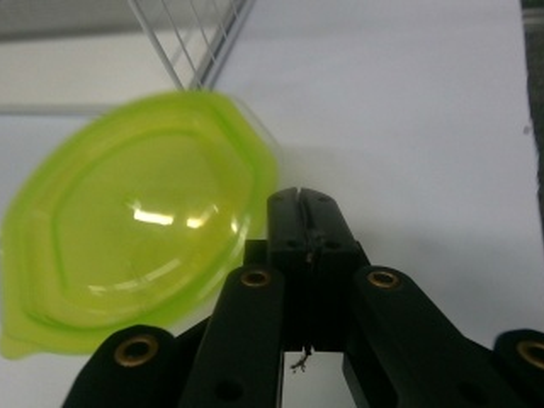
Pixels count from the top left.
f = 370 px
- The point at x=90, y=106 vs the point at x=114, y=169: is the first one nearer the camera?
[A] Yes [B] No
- B
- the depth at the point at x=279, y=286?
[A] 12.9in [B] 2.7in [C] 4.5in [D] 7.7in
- B
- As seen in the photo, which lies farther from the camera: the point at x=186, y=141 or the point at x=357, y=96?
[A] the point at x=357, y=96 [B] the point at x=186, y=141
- A
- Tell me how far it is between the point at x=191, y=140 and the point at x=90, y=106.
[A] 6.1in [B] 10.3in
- A
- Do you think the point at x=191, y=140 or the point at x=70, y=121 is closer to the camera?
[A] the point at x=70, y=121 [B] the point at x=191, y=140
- B
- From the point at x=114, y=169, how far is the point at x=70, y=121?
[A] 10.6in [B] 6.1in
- B
